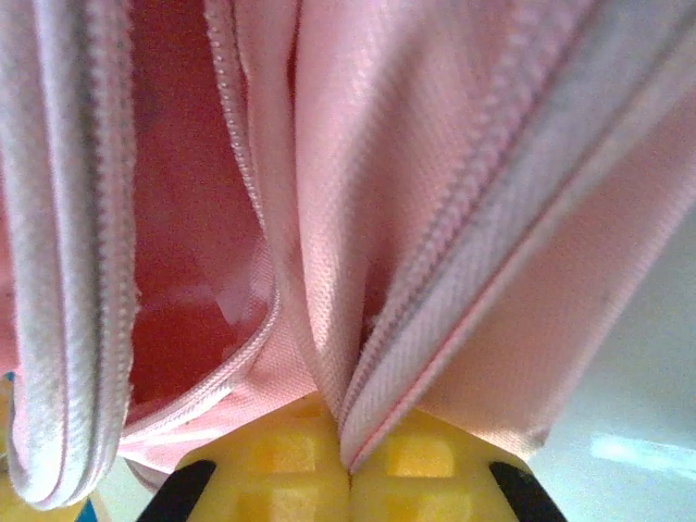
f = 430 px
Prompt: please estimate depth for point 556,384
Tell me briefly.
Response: Approximately 0.092 m.

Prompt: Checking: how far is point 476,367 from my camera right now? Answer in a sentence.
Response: I'd estimate 0.092 m.

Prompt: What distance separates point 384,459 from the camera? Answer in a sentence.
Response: I'd say 0.069 m.

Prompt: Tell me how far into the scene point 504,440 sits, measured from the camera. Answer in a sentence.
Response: It's about 0.100 m away.

